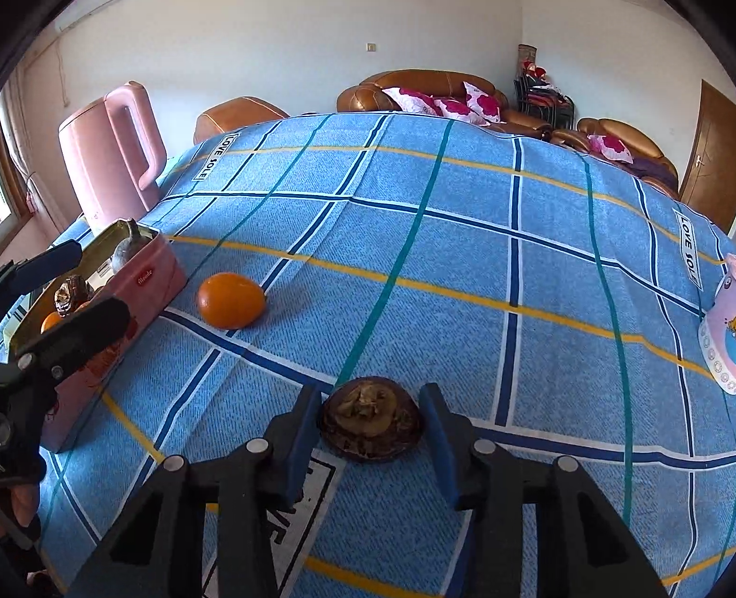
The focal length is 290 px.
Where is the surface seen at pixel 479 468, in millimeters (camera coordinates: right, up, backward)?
(31, -46, -65)

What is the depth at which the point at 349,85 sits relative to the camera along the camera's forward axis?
6.654 feet

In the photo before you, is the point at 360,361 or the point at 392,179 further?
the point at 392,179

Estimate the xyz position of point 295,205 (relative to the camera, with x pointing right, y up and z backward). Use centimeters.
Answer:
(-6.6, 8.6, -24.9)

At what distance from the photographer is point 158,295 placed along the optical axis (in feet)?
0.571

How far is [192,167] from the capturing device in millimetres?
352

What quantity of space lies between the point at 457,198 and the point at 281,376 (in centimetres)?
19.6

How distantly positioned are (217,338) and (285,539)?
0.119 metres

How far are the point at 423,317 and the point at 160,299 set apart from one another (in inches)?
7.38

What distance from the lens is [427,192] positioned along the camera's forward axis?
234 mm

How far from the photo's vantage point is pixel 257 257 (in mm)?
206

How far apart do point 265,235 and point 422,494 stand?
0.214 m

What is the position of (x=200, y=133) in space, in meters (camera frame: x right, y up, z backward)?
(-0.803, 0.811, -1.054)

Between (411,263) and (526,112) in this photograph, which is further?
(526,112)

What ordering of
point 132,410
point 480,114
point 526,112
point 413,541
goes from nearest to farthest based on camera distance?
point 413,541
point 132,410
point 480,114
point 526,112

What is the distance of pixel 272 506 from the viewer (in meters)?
0.059

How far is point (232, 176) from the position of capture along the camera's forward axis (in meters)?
0.306

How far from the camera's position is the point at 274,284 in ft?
0.603

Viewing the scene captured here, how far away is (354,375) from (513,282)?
4.62 inches

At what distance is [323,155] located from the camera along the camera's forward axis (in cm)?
28.5

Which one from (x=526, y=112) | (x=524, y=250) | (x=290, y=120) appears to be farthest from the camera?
(x=526, y=112)

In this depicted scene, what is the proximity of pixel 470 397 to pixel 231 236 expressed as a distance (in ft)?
0.737

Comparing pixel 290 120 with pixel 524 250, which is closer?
pixel 524 250
